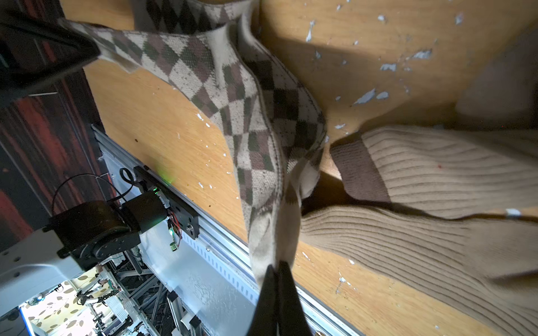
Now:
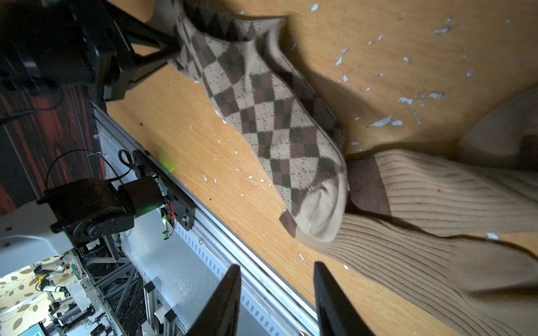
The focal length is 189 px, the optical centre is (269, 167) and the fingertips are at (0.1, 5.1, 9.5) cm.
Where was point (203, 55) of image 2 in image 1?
[163, 57]
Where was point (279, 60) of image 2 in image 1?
[254, 48]
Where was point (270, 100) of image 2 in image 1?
[241, 98]
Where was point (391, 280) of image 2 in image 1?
[401, 272]
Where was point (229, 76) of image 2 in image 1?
[198, 73]
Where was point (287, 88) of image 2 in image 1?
[254, 82]
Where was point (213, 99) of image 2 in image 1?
[192, 103]
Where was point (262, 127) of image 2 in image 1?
[236, 129]
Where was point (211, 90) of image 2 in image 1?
[185, 94]
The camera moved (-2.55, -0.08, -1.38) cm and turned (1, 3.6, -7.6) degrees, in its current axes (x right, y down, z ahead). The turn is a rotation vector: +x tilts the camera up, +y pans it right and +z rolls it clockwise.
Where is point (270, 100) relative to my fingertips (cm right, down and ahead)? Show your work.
Same point in image 1: (241, 98)
Lens distortion: small
Corrected for the turn = (241, 98) rotated by (-1, -3.6, 7.6) degrees = (238, 97)
Shift in x = 238 - 270 = -32 px
Pixels from centre = 238 - 269 = -31 px
Depth = (focal length * move right - pixels from centre * move ahead) / shift = (189 * (-2.55) - (-31) * (-1.38)) / (-32) = (-481.95 - 42.78) / (-32) = -524.73 / (-32) = 16.4 cm
Right of the camera ≈ 0.1 cm
Down from the camera ≈ -5.4 cm
Offset = (right, down, depth) - fingertips = (0.1, -5.4, 16.4) - (0.1, 5.1, 9.5) = (0.0, -10.5, 6.9) cm
Between the fingers? no
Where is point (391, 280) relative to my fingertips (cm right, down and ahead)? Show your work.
Same point in image 1: (401, 272)
Lens distortion: small
Corrected for the turn = (401, 272) rotated by (-1, -3.6, 7.6) degrees = (371, 288)
Shift in x = 371 - 391 = -20 px
Pixels from centre = 371 - 269 = 102 px
Depth = (focal length * move right - pixels from centre * move ahead) / shift = (189 * (-2.55) - 102 * (-1.38)) / (-20) = (-481.95 - (-140.76)) / (-20) = -341.19 / (-20) = 17.1 cm
Right of the camera ≈ 11.0 cm
Down from the camera ≈ 9.6 cm
Offset = (right, down, depth) - fingertips = (11.0, 9.6, 17.1) - (0.1, 5.1, 9.5) = (10.9, 4.5, 7.6) cm
Between the fingers? no
